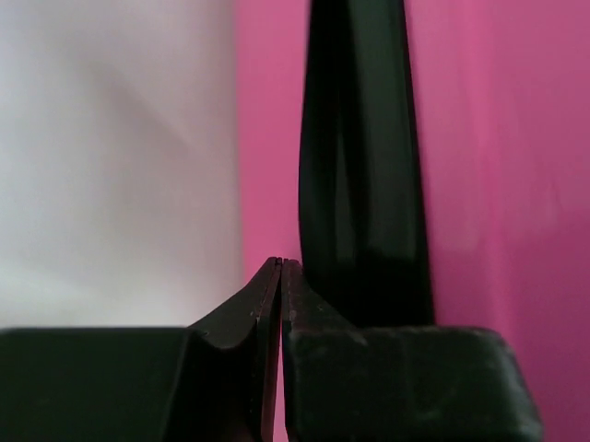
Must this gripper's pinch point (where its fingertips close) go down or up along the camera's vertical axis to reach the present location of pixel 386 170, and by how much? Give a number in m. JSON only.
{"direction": "up", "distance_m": 0.036}

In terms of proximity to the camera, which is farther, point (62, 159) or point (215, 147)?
point (215, 147)

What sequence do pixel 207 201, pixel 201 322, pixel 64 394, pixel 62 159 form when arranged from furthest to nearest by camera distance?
pixel 207 201 → pixel 62 159 → pixel 201 322 → pixel 64 394

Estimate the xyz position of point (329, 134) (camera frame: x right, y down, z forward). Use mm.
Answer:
(12, -36, 141)

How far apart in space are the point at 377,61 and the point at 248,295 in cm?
9.3

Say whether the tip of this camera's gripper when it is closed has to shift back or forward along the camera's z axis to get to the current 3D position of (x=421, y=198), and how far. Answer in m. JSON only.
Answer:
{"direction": "back", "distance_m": 0.028}

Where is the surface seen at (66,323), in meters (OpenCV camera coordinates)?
(-0.106, 0.045, 0.164)

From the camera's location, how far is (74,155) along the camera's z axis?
0.165m

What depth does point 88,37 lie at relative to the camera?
168mm

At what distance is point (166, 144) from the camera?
7.41 inches

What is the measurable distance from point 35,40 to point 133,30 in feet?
0.139

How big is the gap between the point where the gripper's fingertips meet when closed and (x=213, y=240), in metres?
0.068

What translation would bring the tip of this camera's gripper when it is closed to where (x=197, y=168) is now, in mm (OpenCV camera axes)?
(-49, -48, 47)

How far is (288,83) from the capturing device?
0.526 feet

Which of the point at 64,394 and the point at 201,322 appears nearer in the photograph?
the point at 64,394

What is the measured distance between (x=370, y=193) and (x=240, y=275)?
111 mm

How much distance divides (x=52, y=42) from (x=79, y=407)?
0.187m

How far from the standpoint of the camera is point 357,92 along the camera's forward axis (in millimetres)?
133

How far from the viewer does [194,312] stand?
19.8 centimetres

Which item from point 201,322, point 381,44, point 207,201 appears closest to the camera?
point 201,322

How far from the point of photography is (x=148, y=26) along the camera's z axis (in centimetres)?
18.2

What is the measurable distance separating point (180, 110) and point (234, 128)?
0.032 m

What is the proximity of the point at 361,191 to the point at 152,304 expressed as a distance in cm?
12.4

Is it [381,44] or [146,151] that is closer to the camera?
[381,44]

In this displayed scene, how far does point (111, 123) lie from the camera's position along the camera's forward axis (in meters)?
0.173

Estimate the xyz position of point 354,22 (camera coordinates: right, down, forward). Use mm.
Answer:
(21, -75, 132)

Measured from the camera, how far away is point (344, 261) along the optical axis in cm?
13.4
